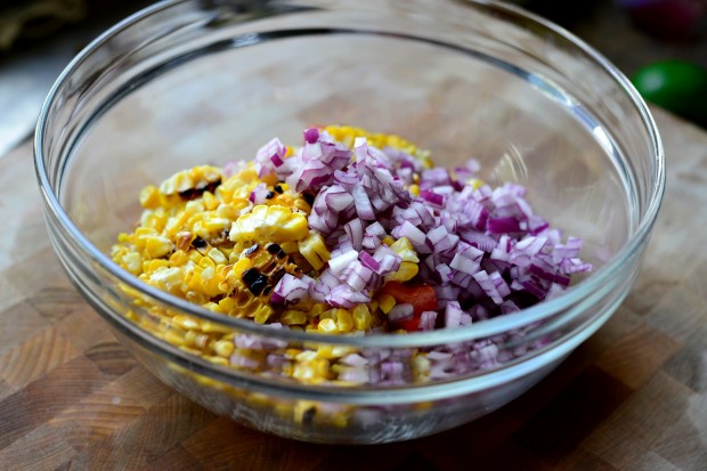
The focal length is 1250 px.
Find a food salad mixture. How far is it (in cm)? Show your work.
Location: (344, 257)
Edge pixels: (112, 250), (587, 267)
Apparent span = sqrt((587 - 112)^2 + (267 - 250)^2) = 475 px
Physical span ≈ 17.5 cm
Depth = focal length * physical span / apparent span = 1250 * 17.5 / 475 = 46.1 cm
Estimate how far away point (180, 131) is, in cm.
57.5
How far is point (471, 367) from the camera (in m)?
0.410
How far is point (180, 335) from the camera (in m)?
0.411
